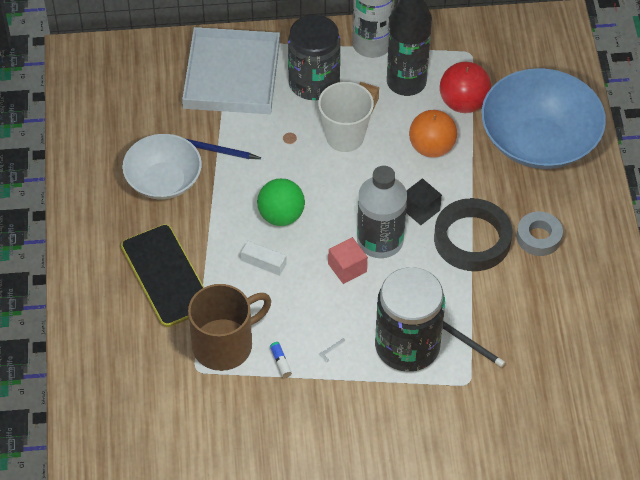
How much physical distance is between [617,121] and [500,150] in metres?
1.19

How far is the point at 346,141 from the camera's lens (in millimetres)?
2557

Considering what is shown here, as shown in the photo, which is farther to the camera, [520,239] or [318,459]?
[520,239]

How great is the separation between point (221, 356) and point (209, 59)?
540 mm

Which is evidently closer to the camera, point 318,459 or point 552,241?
point 318,459

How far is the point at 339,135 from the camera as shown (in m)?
2.54

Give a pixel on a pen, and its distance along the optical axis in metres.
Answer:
[224,150], 2.575 metres

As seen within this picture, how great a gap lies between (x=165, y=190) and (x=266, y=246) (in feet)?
0.57

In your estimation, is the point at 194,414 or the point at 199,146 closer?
the point at 194,414

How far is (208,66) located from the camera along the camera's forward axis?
2.67m

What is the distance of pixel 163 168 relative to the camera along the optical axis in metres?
2.56

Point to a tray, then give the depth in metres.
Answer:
(231, 70), 2.668 metres

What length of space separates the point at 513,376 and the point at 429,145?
36.9 centimetres

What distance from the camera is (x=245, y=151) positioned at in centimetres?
258.5

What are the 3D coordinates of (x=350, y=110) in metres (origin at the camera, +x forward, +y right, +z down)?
(2.593, 0.044, -0.188)

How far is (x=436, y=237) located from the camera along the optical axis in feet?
8.11

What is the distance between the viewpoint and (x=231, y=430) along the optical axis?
232.6 cm

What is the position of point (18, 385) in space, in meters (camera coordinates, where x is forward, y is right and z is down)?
(3.302, -0.557, 0.269)

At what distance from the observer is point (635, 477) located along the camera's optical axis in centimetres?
229.0
